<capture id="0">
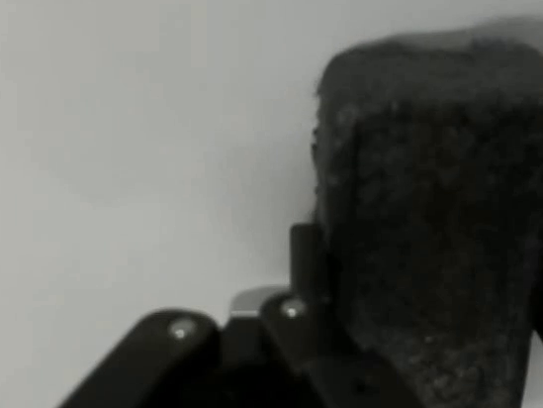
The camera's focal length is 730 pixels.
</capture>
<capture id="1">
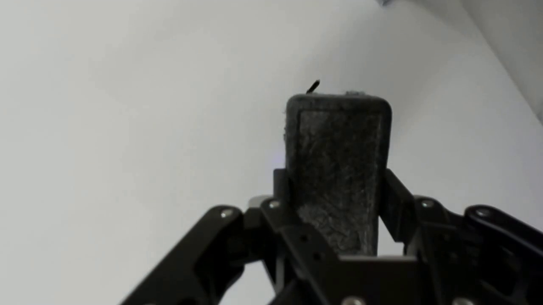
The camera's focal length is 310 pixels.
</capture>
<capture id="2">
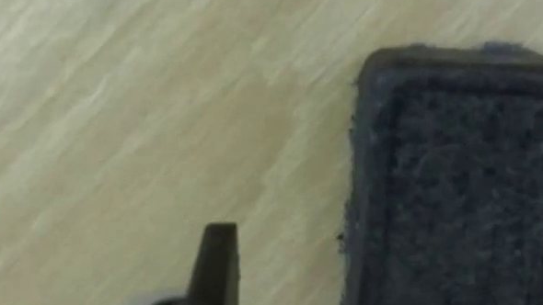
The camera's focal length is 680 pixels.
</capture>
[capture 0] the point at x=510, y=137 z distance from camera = 13.4 cm
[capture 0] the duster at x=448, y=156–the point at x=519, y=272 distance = 3.0 cm
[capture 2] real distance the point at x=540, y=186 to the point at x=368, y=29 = 5.7 cm
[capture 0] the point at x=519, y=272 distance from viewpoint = 14.7 cm
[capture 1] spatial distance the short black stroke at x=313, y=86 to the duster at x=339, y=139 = 18.2 cm
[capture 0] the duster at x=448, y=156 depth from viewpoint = 13.6 cm
